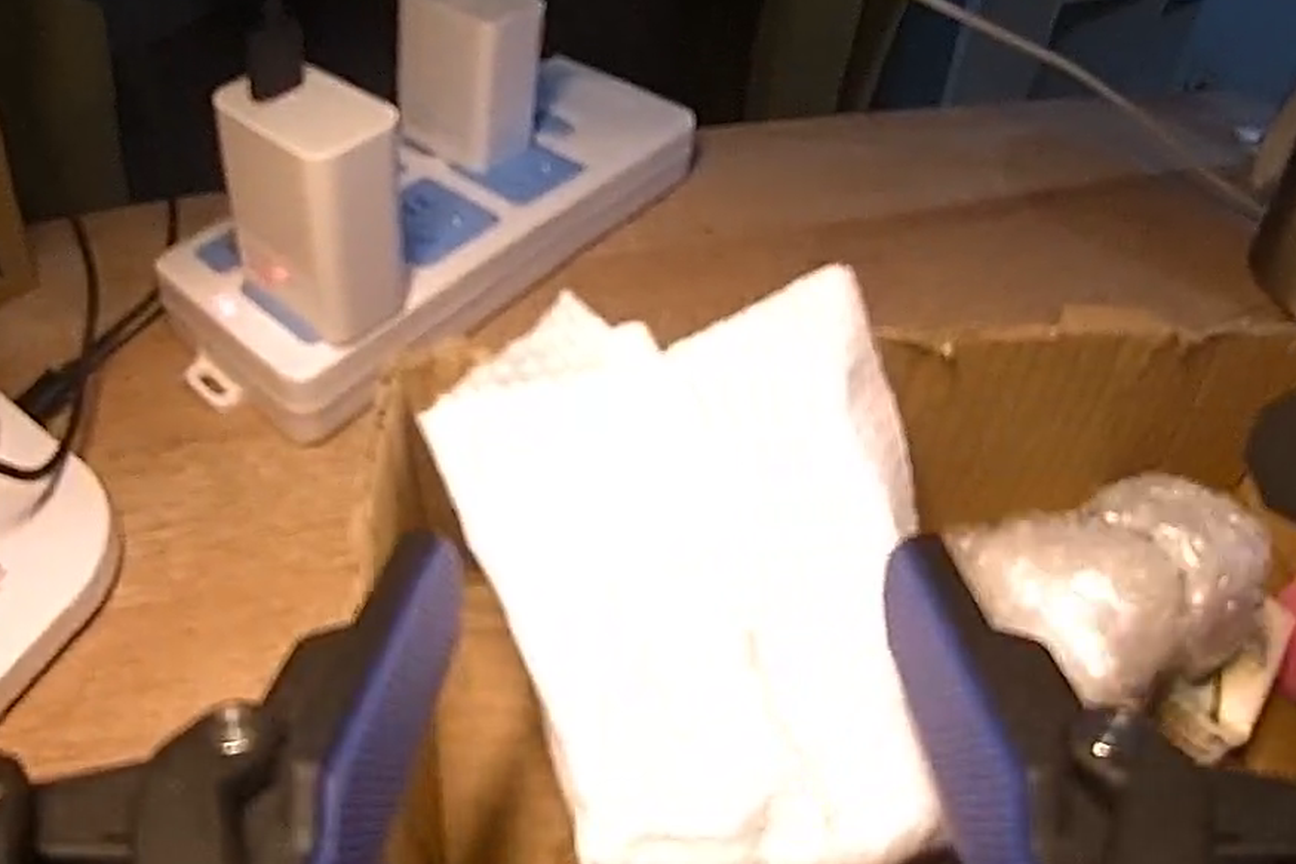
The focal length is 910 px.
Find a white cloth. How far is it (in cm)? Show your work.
Pixel: (682, 523)
Opposite edges: (520, 648), (914, 525)
Apparent span = sqrt((914 - 520)^2 + (648 - 525)^2) = 413 px
Physical span: about 6.8 cm
Distance = focal length * physical span / apparent span = 910 * 6.8 / 413 = 15.0 cm
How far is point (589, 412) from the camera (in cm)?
15.7
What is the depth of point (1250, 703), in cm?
16.7
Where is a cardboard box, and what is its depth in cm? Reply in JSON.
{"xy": [1037, 417], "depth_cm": 20.8}
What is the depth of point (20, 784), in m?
0.063
